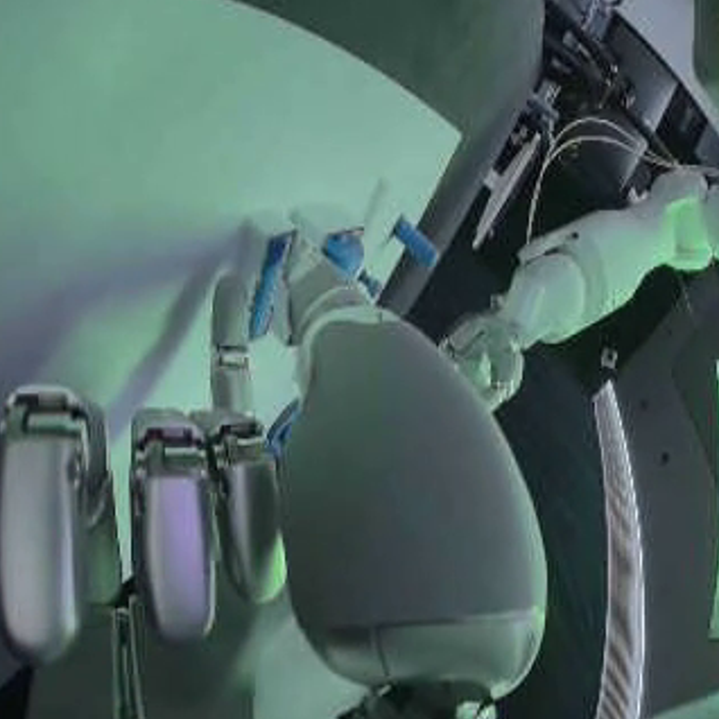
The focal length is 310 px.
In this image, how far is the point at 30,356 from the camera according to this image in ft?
0.205

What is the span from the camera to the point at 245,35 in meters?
0.072

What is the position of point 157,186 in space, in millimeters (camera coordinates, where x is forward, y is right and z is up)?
(78, -63, 47)

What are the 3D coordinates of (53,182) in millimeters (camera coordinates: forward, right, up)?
(48, -77, 40)

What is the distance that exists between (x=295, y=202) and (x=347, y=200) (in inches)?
2.09

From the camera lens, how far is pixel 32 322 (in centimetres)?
5.9

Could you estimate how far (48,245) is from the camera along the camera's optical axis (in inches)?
2.14

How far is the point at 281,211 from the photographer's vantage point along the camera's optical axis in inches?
5.56

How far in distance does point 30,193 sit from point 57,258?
0.065ft

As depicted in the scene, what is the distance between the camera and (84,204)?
5.9 cm

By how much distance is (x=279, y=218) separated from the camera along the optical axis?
0.141m

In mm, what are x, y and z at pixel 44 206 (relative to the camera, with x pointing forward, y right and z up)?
(48, -81, 36)

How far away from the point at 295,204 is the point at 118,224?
0.090 metres

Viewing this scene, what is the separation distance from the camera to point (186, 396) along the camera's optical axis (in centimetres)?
16.3

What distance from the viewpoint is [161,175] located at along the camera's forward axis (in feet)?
0.255
